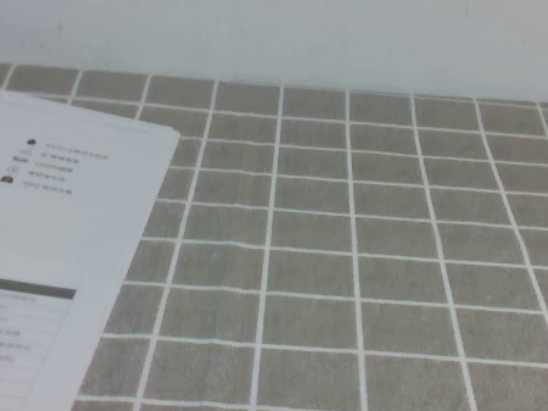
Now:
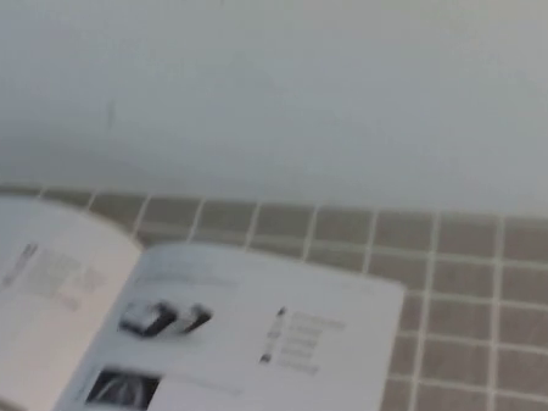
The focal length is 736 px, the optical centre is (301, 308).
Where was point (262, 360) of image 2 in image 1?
[2, 181]
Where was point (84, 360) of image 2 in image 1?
out of view
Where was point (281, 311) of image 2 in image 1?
[31, 141]
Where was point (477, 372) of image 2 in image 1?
[256, 196]
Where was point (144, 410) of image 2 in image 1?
out of view
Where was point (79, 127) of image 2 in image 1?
out of view
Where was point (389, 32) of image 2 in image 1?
out of view
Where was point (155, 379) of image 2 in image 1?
out of view
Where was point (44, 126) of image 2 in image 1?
out of view
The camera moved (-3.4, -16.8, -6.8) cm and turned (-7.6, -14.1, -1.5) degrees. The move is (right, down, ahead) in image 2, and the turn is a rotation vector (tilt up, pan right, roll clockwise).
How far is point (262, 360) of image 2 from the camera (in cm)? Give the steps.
In image 1: (2, 181)
Lens distortion: small
Without the rotation = (2, 181) rotated by (7.6, 14.1, 1.5) degrees = (196, 84)
Shift in y = 84 - 360 = -276 px
Pixels from centre = 84 - 308 = -224 px
Depth = (focal length * move down - pixels from centre * move ahead) / shift = (736 * (-16.8) - (-224) * (-6.8)) / (-276) = (-12364.8 - 1523.2) / (-276) = -13888 / (-276) = 50.3 cm
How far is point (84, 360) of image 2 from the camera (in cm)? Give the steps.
In image 1: out of view, so can't triangulate
Estimated depth ≈ 50.7 cm
